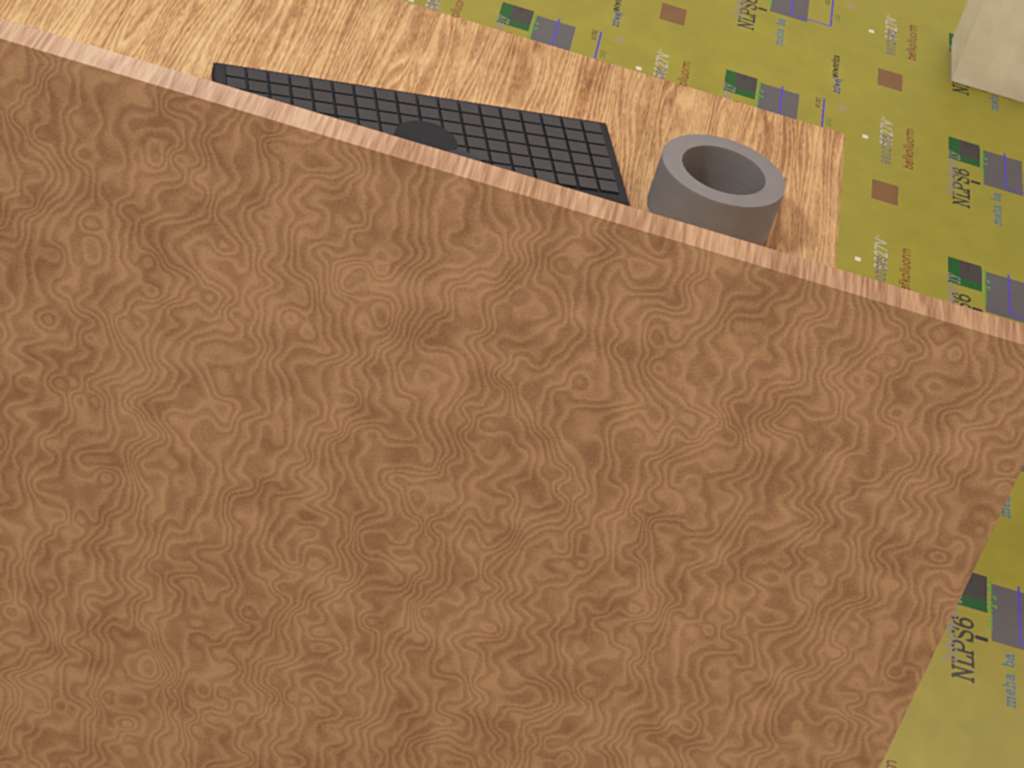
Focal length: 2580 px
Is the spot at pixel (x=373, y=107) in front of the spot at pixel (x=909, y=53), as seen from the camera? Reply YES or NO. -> YES
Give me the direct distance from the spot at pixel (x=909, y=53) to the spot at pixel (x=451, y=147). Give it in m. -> 2.28
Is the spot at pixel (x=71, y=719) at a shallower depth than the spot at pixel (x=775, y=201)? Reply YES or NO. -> YES
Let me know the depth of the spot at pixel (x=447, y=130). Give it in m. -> 2.13
